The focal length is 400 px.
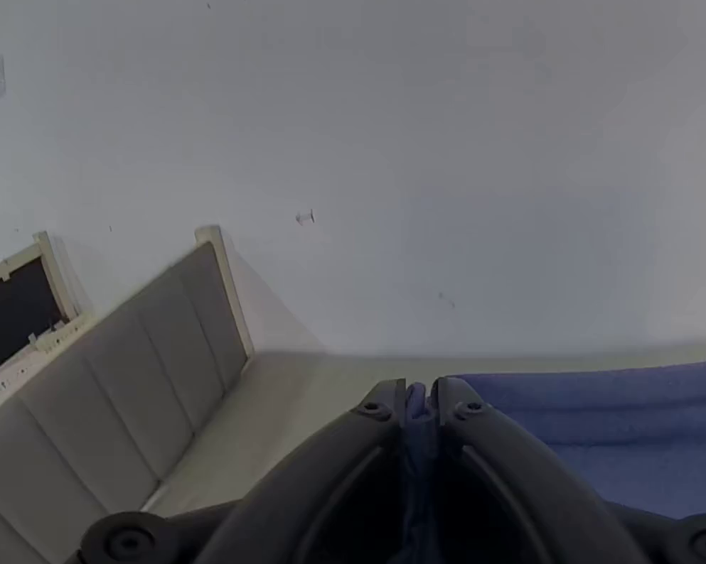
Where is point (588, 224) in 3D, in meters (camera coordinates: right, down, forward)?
(0.522, -0.115, 0.790)

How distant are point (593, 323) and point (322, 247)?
0.711 metres

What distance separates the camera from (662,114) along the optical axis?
624mm

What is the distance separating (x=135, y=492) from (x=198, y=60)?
964mm

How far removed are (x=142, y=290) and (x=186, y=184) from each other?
35.2 cm

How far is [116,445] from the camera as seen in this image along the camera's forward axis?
67.1 centimetres

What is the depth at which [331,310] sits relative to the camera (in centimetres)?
107.8

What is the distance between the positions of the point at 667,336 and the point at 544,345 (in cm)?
35.8

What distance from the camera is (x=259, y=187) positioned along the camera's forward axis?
961 mm

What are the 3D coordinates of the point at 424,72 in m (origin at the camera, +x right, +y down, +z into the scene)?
(0.136, -0.424, 0.734)

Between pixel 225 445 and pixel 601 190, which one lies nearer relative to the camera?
pixel 601 190

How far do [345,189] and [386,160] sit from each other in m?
0.118

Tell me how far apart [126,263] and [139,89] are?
0.566 meters

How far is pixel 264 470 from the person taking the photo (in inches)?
31.21

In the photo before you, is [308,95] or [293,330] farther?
[293,330]

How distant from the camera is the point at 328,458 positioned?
0.078 m

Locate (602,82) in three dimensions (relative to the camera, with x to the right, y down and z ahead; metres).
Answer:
(0.501, -0.395, 0.637)

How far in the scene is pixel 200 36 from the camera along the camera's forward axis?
815mm

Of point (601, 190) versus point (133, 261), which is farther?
point (133, 261)

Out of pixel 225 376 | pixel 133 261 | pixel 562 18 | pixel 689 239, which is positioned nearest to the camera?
pixel 562 18

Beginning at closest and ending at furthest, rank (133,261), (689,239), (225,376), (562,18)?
(562,18) < (689,239) < (225,376) < (133,261)

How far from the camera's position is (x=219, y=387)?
101.0cm

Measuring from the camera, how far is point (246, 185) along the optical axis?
0.969m
